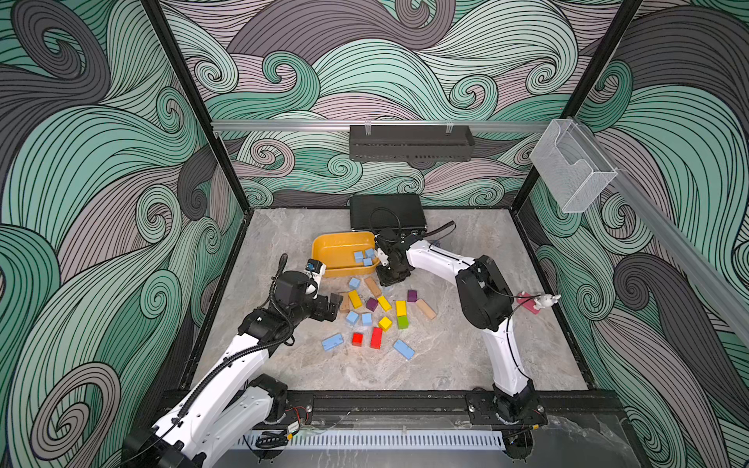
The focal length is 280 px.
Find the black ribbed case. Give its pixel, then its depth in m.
(389, 215), 0.949 m
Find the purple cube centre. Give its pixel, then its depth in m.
(371, 305), 0.929 m
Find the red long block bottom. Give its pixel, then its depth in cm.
(377, 335), 87.9 cm
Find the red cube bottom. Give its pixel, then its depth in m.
(357, 338), 0.847 m
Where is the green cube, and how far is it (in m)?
(403, 322), 0.903 m
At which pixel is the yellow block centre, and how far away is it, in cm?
(382, 300), 95.0 cm
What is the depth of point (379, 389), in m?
0.78
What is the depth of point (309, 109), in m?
0.95
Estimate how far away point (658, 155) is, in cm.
66.7
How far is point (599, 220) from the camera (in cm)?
83.9
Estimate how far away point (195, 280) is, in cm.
92.2
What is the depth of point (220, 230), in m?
1.09
